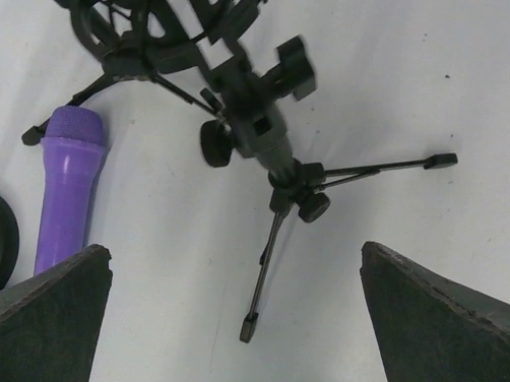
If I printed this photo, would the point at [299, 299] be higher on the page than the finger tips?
no

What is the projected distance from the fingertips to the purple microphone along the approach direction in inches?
~7 inches

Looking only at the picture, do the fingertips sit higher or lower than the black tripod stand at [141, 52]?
lower

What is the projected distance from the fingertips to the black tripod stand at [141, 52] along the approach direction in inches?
~3 inches

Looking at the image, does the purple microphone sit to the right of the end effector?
no

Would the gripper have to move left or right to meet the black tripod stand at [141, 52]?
left

